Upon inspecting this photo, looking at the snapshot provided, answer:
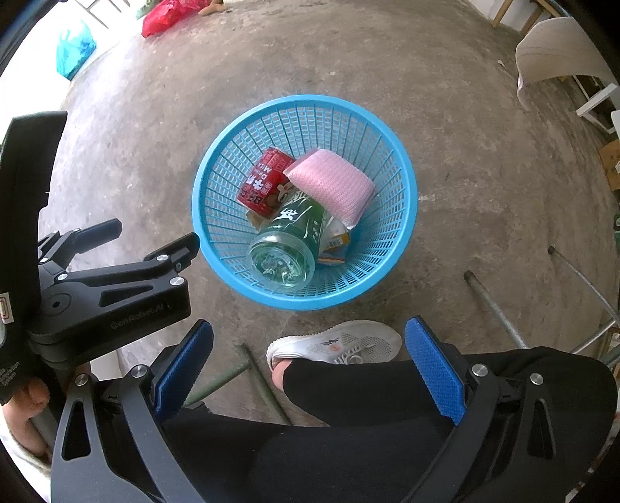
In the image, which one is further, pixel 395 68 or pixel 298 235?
pixel 395 68

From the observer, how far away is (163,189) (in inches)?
19.41

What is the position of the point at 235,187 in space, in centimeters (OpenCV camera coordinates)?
(-10.1, -9.8, 32.1)

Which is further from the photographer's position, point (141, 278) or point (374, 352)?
point (374, 352)

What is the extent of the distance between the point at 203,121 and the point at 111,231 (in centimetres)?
46.9

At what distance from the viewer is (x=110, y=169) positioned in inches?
20.57

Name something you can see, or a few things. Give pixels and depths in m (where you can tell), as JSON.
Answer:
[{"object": "blue mesh basket", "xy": [391, 231]}, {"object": "pink sponge", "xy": [333, 185], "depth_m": 0.276}, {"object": "green glass bottle", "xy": [291, 240]}, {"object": "crumpled yellow wrapper", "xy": [337, 240], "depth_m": 0.345}, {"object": "red milk drink can", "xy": [263, 188], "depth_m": 0.295}]

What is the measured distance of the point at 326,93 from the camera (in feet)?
1.524

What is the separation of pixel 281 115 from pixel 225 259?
194mm

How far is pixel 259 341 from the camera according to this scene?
45.2 centimetres

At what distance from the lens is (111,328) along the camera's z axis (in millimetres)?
66

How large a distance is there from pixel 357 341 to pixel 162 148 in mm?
647

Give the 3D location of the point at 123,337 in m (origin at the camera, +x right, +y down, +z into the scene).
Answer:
(-0.074, 0.033, 0.071)

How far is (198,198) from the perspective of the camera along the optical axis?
251 mm

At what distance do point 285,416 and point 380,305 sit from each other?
12.46 inches

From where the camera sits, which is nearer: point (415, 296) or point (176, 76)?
point (415, 296)

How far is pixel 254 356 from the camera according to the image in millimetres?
451

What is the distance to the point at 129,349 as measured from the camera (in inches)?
19.24
